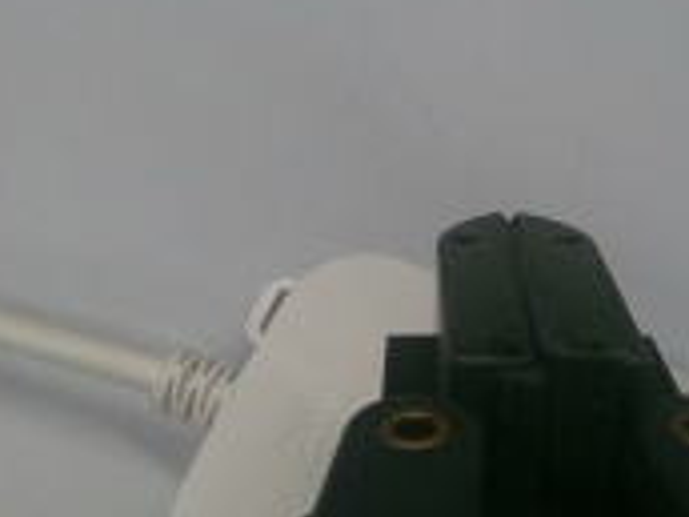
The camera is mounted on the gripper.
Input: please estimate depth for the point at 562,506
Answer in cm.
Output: Approximately 7.8 cm.
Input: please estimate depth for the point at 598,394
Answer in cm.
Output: Approximately 7.6 cm.
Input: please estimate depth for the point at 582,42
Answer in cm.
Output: Approximately 22.4 cm.
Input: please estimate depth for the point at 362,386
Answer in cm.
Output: Approximately 15.1 cm.
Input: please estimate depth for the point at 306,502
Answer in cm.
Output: Approximately 14.4 cm.
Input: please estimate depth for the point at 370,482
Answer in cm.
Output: Approximately 6.6 cm.
